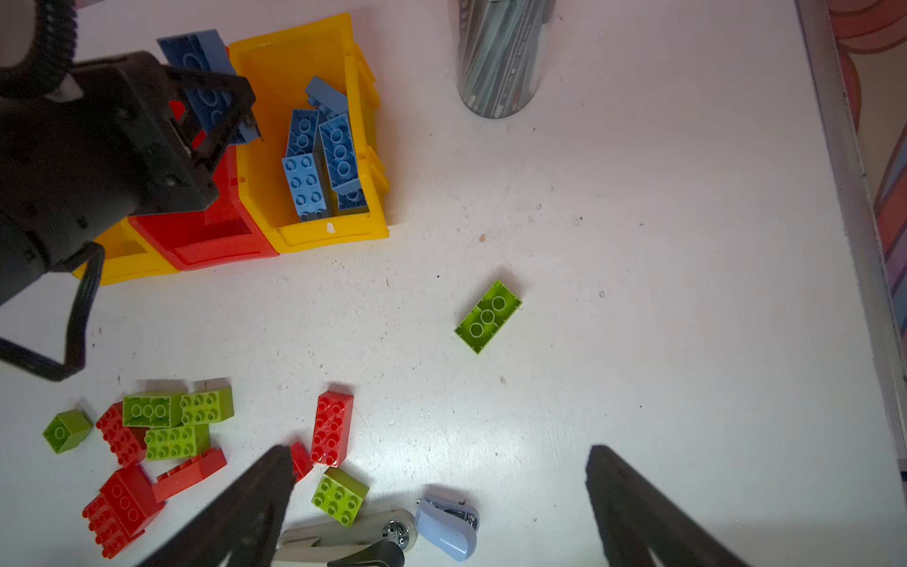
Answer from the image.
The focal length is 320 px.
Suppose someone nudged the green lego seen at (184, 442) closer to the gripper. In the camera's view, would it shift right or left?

Right.

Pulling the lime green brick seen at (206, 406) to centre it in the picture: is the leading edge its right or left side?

Right.

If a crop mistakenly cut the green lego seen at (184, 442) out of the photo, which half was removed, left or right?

Left.

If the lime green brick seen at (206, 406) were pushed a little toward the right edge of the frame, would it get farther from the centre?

No.

